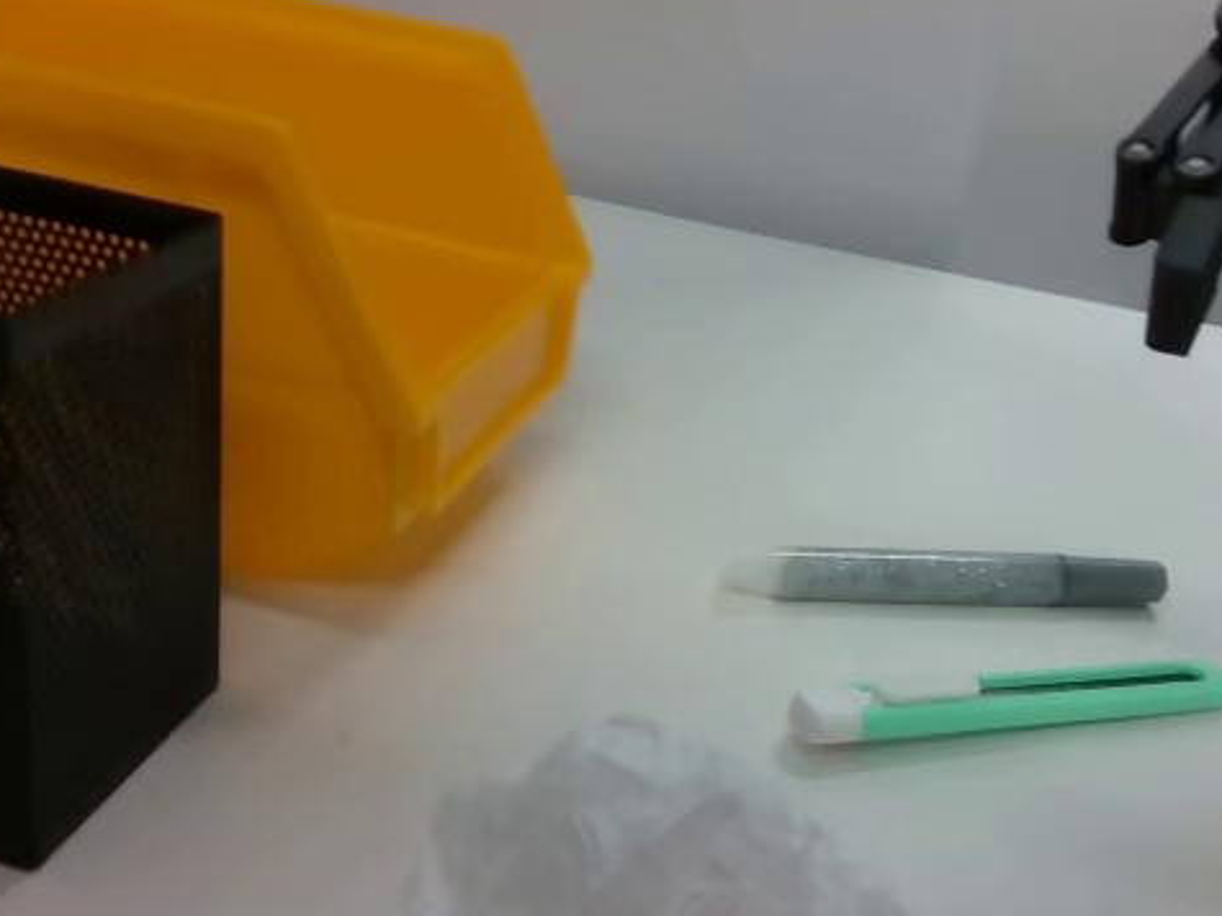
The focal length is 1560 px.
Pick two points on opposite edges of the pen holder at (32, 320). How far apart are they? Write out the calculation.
True span: about 13.5 cm
Edges: (30, 176), (30, 865)
Span in pixels = 865 - 176 = 689 px
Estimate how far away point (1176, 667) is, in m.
0.41
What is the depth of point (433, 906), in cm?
27.1
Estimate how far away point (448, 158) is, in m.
0.46
